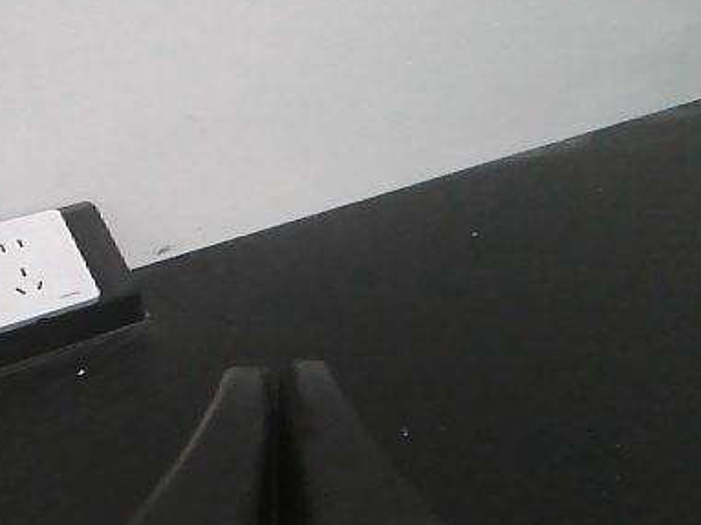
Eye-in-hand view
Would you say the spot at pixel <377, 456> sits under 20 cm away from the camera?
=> yes
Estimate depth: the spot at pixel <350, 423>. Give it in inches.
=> Around 3.9 in.
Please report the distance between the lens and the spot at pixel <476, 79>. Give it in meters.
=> That's 0.876 m.
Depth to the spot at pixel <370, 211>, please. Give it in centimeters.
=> It's roughly 80.9 cm from the lens.
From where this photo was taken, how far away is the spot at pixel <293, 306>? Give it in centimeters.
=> It's 65.3 cm away.
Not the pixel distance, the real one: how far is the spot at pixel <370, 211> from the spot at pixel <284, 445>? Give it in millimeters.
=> Roughly 709 mm in a straight line.
